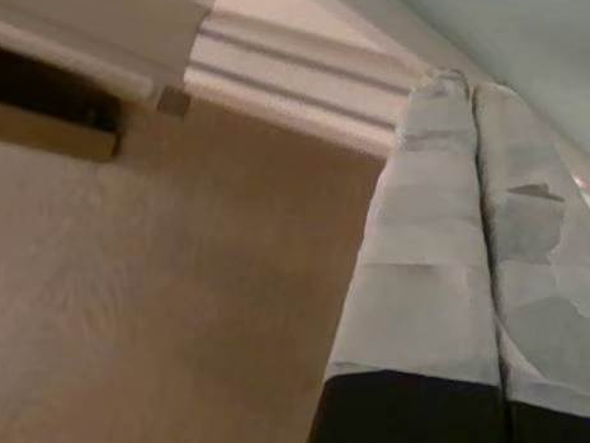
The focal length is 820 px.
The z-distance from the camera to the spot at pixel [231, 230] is 1079 mm.
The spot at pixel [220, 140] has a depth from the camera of 1101 mm.
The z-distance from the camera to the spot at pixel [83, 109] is 1183 mm.
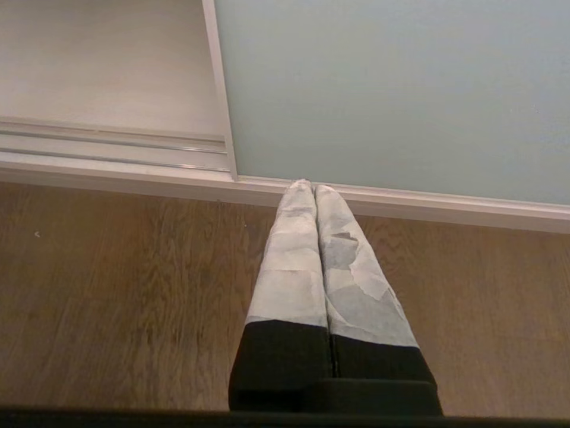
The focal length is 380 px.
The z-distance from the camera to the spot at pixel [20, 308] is 696 mm.
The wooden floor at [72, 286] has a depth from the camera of 721 mm.
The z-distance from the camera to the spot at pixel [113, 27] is 907 mm.
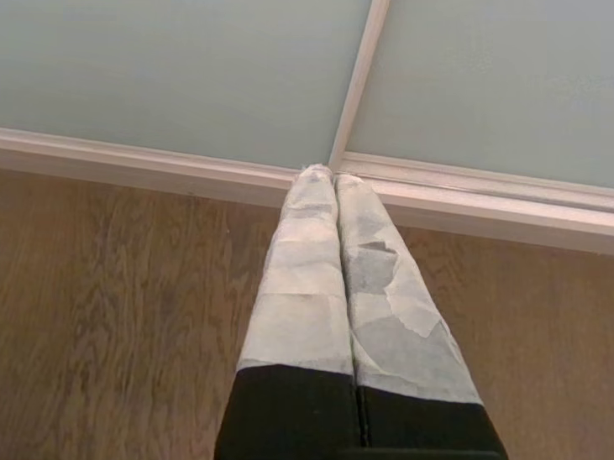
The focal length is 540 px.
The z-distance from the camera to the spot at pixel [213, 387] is 703 mm.
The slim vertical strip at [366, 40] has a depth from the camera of 508 mm.
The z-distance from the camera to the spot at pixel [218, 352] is 722 mm.
